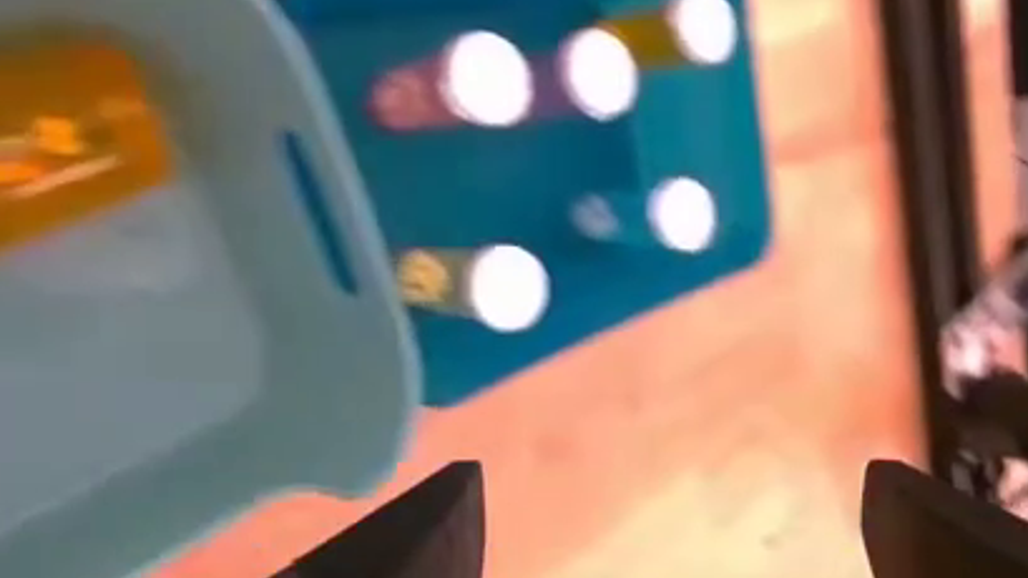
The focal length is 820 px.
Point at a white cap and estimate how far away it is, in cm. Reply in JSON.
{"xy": [483, 86], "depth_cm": 24.1}
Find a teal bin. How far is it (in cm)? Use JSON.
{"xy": [473, 187], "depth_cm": 31.6}
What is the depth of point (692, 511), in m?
0.430
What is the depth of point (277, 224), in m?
0.227
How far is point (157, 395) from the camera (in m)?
0.246
